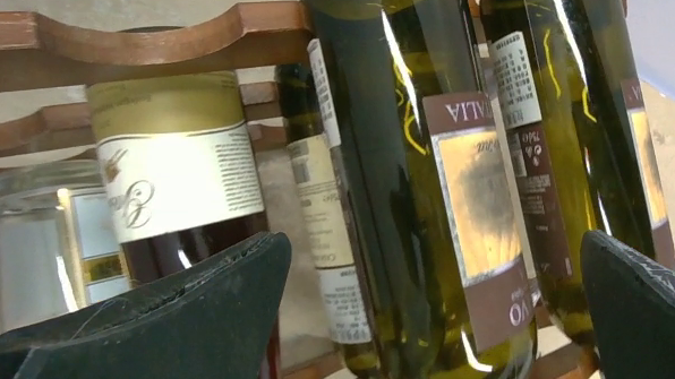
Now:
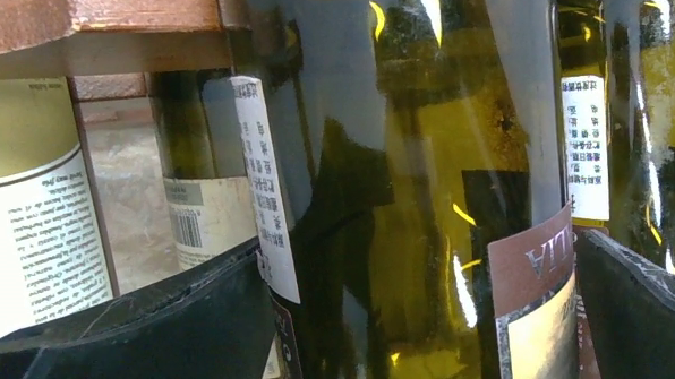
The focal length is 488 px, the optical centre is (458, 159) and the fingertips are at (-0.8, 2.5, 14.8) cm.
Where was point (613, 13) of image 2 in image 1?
out of view
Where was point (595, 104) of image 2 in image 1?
[521, 48]
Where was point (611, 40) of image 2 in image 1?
[528, 10]
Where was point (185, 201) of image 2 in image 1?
[299, 154]
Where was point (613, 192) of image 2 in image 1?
[541, 101]
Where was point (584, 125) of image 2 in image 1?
[518, 62]
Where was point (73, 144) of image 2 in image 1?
[241, 118]
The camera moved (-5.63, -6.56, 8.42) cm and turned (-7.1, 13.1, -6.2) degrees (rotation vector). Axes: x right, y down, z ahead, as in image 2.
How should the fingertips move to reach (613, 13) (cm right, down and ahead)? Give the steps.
In image 1: out of view, so can't triangulate
Depth ~ 14.3 cm
Right of the camera = (x - centre x) * depth / focal length = (613 - 458) * 14.3 / 488 = 4.5 cm
Down from the camera = (y - centre y) * depth / focal length = (13 - 159) * 14.3 / 488 = -4.3 cm
Offset = (right, down, depth) - fingertips = (4.5, -4.3, 14.3) - (-0.8, 2.5, 14.8) = (5.3, -6.8, -0.5) cm
Between the fingers? no
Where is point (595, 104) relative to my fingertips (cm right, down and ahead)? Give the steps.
In image 1: (521, 48)
Lens distortion: small
With the camera's turn undone = (521, 48) rotated by (7.1, -13.1, 6.2) degrees = (425, -15)
Shift in x = 425 - 595 = -170 px
Pixels from centre = 425 - 458 = -33 px
Depth = (focal length * move right - pixels from centre * move ahead) / shift = (488 * (-5.63) - (-33) * 8.42) / (-170) = (-2747.44 - (-277.86)) / (-170) = -2469.58 / (-170) = 14.5 cm
Right of the camera = (x - centre x) * depth / focal length = (595 - 458) * 14.5 / 488 = 4.1 cm
Down from the camera = (y - centre y) * depth / focal length = (104 - 159) * 14.5 / 488 = -1.6 cm
Offset = (right, down, depth) - fingertips = (4.1, -1.6, 14.5) - (-0.8, 2.5, 14.8) = (4.9, -4.1, -0.3) cm
Between the fingers? no
